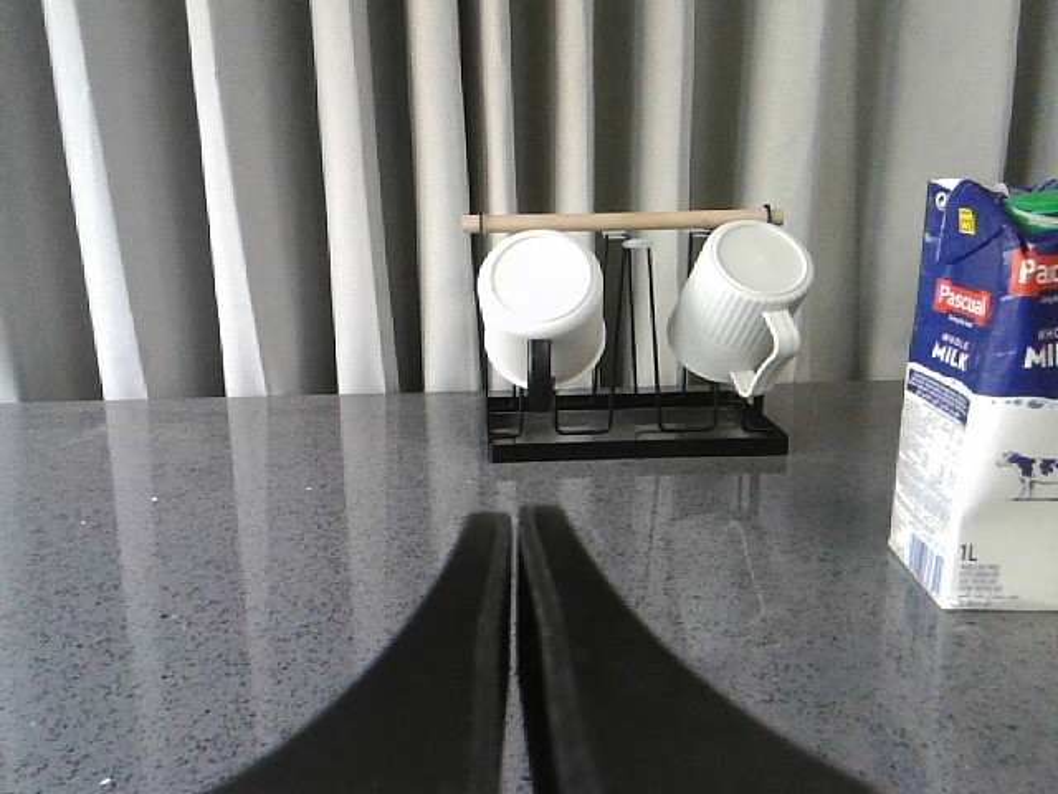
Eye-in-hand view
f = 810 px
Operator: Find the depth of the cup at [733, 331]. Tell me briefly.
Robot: The cup at [733, 331] sits 0.563m from the camera.
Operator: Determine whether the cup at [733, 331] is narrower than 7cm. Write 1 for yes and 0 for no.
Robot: 0
